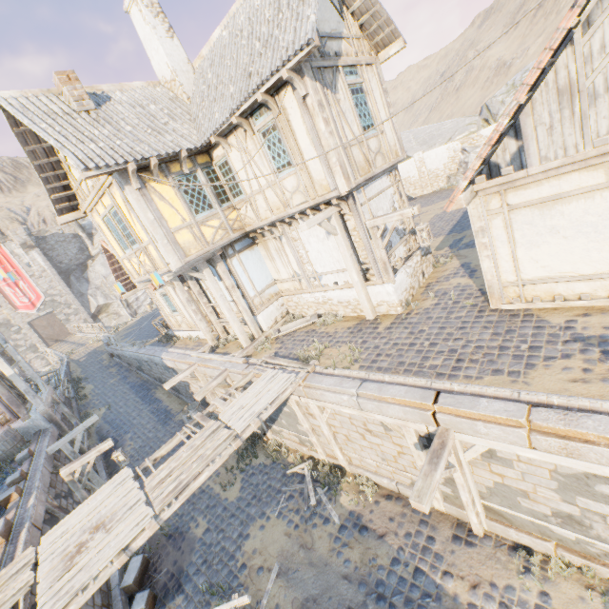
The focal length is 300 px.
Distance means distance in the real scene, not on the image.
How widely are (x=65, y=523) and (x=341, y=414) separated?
22.2 ft

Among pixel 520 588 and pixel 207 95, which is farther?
pixel 207 95

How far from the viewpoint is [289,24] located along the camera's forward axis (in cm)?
684

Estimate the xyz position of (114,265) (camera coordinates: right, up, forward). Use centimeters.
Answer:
(-968, 201, 1552)

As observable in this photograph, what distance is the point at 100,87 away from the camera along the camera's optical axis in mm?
9891

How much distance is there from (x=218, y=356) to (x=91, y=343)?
23572 millimetres

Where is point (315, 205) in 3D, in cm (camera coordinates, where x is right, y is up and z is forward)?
(32, 290, 887)

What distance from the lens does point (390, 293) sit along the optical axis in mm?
9250

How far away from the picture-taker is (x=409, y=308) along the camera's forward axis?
9469 mm

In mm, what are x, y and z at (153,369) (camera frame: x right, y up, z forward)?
(-8985, -3883, 18141)

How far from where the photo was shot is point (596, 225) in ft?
18.7

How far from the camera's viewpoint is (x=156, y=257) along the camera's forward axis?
9.61 m

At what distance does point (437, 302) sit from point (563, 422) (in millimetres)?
5052

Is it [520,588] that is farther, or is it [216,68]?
[216,68]

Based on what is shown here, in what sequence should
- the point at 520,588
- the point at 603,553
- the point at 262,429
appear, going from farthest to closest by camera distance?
the point at 262,429, the point at 520,588, the point at 603,553

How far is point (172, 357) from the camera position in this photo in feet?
47.8

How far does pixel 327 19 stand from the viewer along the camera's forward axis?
7.97 m

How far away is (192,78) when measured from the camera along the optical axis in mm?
11141

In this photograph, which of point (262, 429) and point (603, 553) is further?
point (262, 429)

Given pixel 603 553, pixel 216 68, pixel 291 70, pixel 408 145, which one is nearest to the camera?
pixel 603 553

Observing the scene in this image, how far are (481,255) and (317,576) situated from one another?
332 inches

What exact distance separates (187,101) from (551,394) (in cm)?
1343

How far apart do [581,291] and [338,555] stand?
807cm
